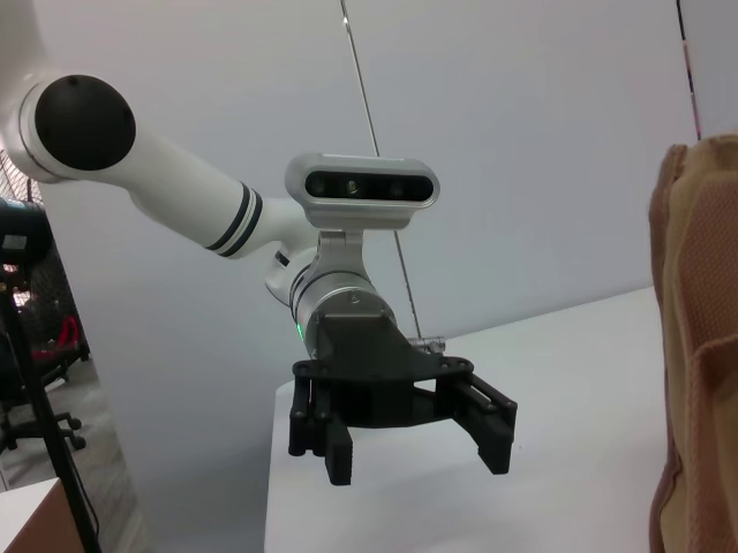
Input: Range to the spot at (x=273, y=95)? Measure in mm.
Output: 814 millimetres.
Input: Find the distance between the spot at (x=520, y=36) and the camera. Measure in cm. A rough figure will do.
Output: 84 centimetres.
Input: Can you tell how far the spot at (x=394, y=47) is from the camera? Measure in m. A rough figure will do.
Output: 0.82 metres.
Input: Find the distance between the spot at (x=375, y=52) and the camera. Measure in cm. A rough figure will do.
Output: 82 centimetres.
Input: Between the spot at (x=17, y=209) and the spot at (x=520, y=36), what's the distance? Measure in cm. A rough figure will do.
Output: 108 centimetres.
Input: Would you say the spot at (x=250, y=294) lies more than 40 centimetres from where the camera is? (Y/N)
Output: Y.
